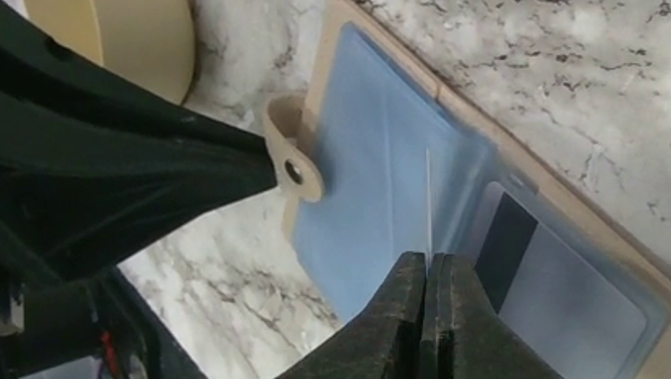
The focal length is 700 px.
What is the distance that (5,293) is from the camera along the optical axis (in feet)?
0.782

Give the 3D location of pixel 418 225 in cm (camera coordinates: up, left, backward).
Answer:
(-1.1, -2.5, -20.5)

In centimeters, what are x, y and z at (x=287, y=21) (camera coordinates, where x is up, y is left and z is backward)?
(6.1, 1.6, -26.3)

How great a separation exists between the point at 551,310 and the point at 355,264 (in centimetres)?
8.2

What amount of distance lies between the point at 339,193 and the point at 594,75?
4.11 inches

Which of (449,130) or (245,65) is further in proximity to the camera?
(245,65)

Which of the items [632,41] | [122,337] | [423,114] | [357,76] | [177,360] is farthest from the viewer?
[122,337]

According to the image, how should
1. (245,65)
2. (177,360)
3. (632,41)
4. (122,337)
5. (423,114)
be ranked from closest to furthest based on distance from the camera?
(632,41), (423,114), (245,65), (177,360), (122,337)

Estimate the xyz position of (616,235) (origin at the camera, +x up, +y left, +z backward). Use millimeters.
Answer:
(-11, -66, -156)

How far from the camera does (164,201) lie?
25.1cm

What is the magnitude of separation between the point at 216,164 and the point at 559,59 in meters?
0.126

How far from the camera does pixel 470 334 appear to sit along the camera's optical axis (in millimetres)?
94

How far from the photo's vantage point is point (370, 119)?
21.4cm

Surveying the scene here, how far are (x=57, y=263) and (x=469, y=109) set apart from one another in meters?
0.140

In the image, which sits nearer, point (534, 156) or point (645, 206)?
point (645, 206)

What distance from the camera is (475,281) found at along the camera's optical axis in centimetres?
12.0

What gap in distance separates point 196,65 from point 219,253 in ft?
0.302

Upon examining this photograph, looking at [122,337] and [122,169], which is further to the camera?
[122,337]

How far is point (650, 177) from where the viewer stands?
0.146 metres

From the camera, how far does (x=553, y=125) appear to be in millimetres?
166

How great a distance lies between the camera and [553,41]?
0.530 feet

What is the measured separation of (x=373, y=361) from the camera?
0.286ft

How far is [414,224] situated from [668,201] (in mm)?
80
